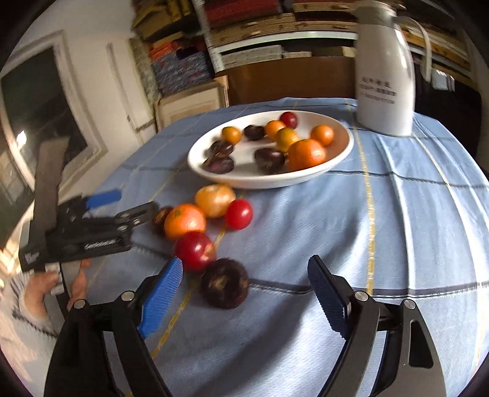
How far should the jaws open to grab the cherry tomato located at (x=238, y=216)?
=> 26 millimetres
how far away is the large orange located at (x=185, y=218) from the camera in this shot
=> 180 millimetres
